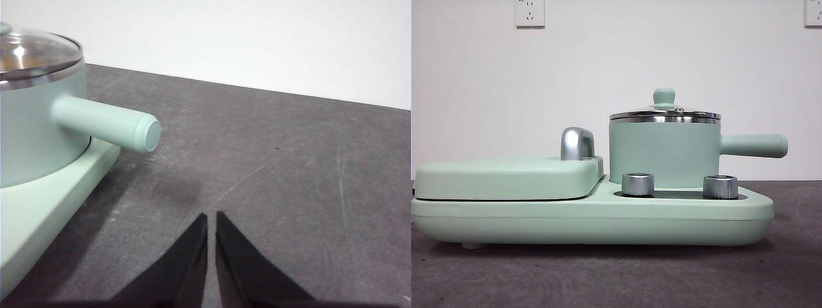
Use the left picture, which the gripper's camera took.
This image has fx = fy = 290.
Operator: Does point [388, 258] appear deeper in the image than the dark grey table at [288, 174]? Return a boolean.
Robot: False
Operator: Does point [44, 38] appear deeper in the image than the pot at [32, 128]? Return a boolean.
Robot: True
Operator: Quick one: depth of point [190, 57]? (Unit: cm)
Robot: The camera is 70.1cm from point [190, 57].
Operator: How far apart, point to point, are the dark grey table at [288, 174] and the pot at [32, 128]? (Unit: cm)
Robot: Around 30.5cm, point to point.
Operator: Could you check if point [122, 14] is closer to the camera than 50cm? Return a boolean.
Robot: False
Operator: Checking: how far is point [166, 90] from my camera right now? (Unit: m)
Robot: That's 0.628m.
